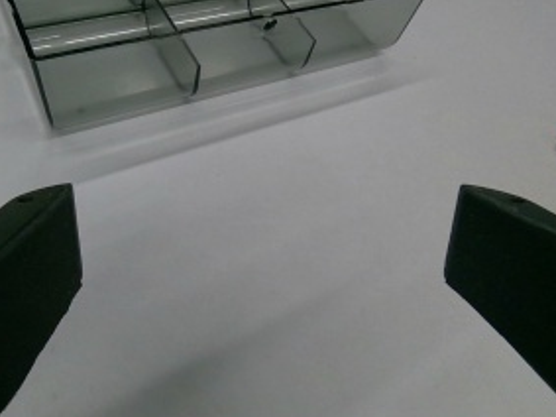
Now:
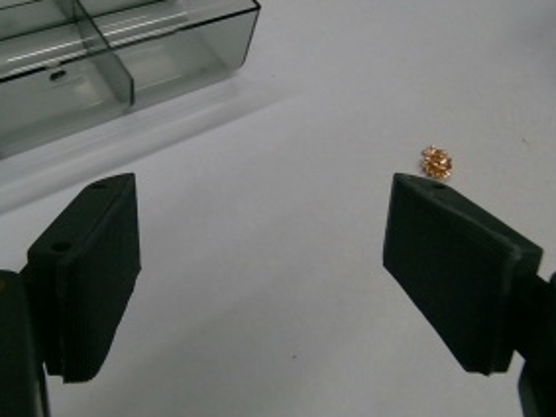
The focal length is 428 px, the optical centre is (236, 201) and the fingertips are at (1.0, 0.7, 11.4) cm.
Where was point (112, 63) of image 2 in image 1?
[293, 25]
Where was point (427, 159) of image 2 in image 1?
out of view
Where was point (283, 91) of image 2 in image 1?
[426, 71]
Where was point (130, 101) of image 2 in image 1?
[303, 62]
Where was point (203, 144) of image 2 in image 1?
[359, 110]
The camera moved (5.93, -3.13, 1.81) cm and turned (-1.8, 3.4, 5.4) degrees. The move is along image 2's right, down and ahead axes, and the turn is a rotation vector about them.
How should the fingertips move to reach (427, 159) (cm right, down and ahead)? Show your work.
Same point in image 1: out of view, so can't triangulate
Depth ≈ 21.4 cm
Right of the camera = (x − centre x) × depth ÷ focal length = (427 − 236) × 21.4 ÷ 428 = 9.5 cm
Down from the camera = (y − centre y) × depth ÷ focal length = (159 − 201) × 21.4 ÷ 428 = -2.1 cm
Offset = (right, down, depth) − fingertips = (9.5, -2.1, 21.4) − (1.0, 0.7, 11.4) = (8.5, -2.8, 10.0) cm
Would the fingertips close on that exact spot? no
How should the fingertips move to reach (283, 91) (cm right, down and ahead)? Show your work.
Same point in image 1: (426, 71)
Lens distortion: small
Corrected for the turn = (426, 71) rotated by (1.8, -3.4, -5.4) degrees = (385, 43)
Shift in x = 385 − 283 = 102 px
Pixels from centre = 385 − 236 = 149 px
Depth = (focal length × move right − pixels from centre × move ahead) ÷ shift = (428 × 5.93 − 149 × 1.81) ÷ 102 = (2538.04 − 269.69) ÷ 102 = 2268.35 ÷ 102 = 22.2 cm
Right of the camera = (x − centre x) × depth ÷ focal length = (283 − 236) × 22.2 ÷ 428 = 2.4 cm
Down from the camera = (y − centre y) × depth ÷ focal length = (91 − 201) × 22.2 ÷ 428 = -5.7 cm
Offset = (right, down, depth) − fingertips = (2.4, -5.7, 22.2) − (1.0, 0.7, 11.4) = (1.4, -6.4, 10.8) cm
Would the fingertips close on that exact spot? no
